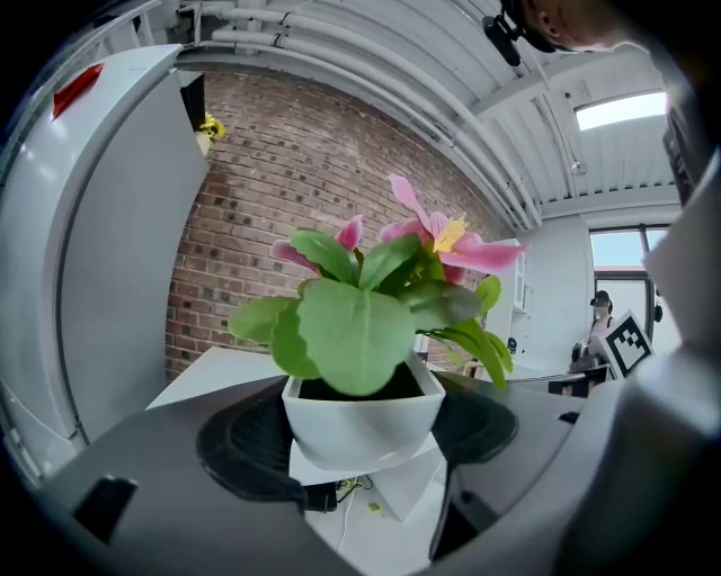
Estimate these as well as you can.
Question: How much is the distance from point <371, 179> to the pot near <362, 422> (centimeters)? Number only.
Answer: 114.0

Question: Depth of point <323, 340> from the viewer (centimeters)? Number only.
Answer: 6.3

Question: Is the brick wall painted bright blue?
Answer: No, the bricks are reddish-brown.

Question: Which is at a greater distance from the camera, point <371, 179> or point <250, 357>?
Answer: point <371, 179>

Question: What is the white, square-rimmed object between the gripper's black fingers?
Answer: It's a plant pot.

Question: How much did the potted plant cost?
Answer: I can't tell the plant's price from the photo.

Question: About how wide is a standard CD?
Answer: A standard CD is about 12 centimetres across.

